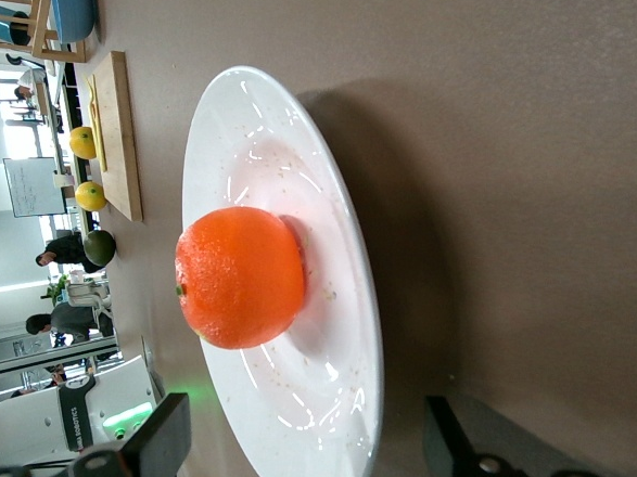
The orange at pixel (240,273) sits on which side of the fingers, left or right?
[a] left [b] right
a
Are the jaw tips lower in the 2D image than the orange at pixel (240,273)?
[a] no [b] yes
b
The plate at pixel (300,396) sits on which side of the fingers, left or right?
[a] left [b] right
a
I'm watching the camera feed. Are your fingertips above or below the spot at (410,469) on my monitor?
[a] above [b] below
a
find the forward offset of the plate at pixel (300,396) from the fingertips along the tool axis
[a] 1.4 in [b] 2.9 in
b
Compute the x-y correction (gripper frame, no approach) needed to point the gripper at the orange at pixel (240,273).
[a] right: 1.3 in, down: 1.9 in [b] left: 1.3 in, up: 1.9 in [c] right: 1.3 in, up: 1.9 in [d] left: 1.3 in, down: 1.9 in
b
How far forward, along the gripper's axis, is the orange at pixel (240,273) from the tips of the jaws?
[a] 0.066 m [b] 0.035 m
b
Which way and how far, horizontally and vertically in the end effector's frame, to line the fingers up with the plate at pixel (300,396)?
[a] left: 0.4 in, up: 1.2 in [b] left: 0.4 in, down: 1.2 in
b
